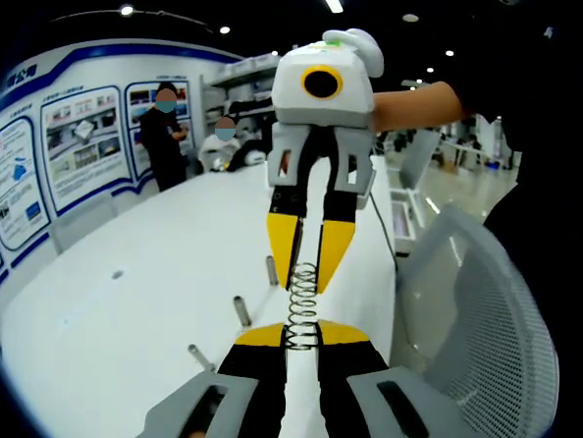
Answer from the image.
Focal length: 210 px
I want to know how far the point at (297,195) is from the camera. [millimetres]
138 millimetres
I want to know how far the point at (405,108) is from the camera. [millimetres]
222 millimetres
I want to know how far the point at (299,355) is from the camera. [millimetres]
227 millimetres
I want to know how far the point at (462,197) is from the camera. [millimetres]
2458 millimetres
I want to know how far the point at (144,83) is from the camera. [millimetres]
1525 millimetres
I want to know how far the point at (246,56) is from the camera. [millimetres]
2964 millimetres
